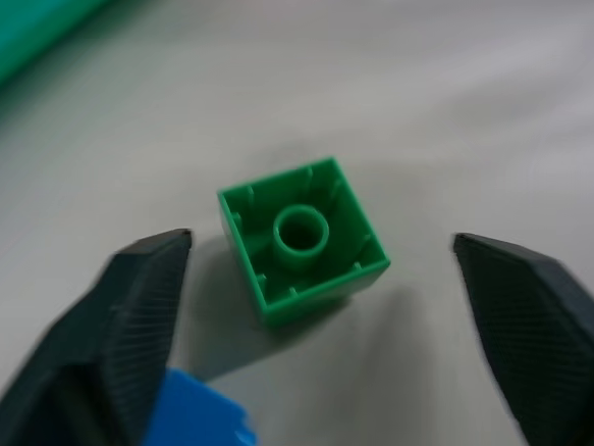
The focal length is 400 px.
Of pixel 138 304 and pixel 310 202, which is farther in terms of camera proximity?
pixel 310 202

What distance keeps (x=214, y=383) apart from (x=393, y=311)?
50 mm

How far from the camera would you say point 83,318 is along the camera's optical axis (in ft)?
0.21

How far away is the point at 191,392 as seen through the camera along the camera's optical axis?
0.08 metres

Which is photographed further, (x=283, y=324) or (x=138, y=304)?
(x=283, y=324)

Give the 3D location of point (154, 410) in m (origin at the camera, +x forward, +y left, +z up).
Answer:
(0.077, 0.028, -0.036)

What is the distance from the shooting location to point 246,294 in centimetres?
11.0

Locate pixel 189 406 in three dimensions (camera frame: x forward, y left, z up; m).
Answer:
(0.082, 0.022, -0.038)

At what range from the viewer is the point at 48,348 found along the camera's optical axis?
0.202 feet

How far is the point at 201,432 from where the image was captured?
0.261ft

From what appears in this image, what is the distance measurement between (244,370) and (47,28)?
5.02 inches

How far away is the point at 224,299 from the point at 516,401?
0.232 ft

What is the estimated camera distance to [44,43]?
5.34 inches

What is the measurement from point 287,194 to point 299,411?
2.13 inches

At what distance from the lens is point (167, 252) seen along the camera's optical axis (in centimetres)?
8.3

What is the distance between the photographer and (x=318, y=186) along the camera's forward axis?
0.352ft

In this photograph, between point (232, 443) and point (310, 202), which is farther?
point (310, 202)

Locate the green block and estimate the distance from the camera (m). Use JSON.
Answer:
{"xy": [303, 238], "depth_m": 0.112}
